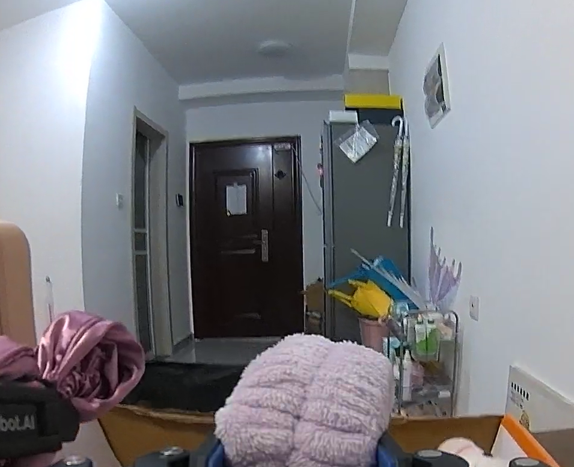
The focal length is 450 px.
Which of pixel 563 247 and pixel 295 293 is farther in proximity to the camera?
pixel 295 293

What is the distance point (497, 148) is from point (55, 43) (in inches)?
106.84

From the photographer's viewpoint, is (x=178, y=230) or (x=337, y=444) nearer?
(x=337, y=444)

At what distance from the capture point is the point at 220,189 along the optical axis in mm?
4613

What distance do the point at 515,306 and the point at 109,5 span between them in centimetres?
307.9

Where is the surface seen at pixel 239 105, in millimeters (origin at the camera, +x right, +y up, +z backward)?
(-494, 1363, -4569)

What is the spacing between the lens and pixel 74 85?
8.230 ft

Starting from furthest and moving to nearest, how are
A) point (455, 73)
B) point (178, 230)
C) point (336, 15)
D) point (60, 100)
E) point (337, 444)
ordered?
point (178, 230)
point (336, 15)
point (60, 100)
point (455, 73)
point (337, 444)

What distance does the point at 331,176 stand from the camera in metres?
2.858

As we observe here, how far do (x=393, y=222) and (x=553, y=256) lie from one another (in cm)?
182.2

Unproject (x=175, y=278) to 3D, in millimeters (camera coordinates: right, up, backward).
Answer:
(-1048, -406, -4131)

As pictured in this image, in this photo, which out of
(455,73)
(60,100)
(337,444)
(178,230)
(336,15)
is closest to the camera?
(337,444)

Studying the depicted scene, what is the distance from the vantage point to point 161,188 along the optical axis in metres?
3.925

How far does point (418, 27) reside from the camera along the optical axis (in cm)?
234.1

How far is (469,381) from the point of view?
156.2cm

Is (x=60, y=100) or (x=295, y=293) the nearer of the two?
(x=60, y=100)

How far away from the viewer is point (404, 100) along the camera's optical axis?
9.420ft

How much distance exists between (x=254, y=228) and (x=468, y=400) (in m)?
3.258

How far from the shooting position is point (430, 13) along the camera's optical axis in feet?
6.773

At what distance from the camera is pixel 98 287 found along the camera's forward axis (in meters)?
2.661

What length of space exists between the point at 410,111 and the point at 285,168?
2022mm

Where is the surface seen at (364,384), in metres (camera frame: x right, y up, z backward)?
(0.022, -0.042, -0.121)

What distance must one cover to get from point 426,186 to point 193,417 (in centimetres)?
227.4
